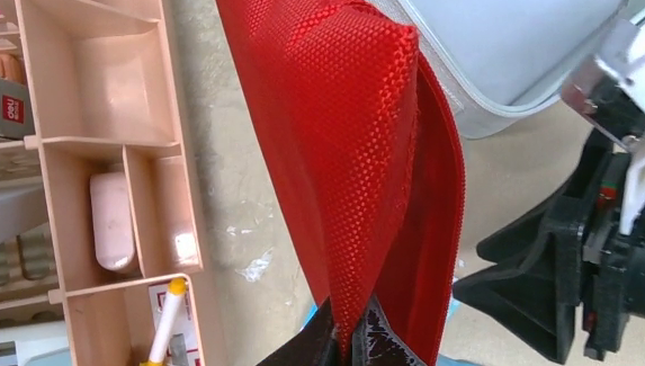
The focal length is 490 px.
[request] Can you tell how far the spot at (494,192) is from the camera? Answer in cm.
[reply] 37.5 cm
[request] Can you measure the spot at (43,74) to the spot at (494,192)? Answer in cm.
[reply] 30.8 cm
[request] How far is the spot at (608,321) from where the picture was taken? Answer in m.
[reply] 0.207 m
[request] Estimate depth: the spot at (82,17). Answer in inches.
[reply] 12.2 in
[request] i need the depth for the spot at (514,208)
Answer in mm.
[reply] 375 mm
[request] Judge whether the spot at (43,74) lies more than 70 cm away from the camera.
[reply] No
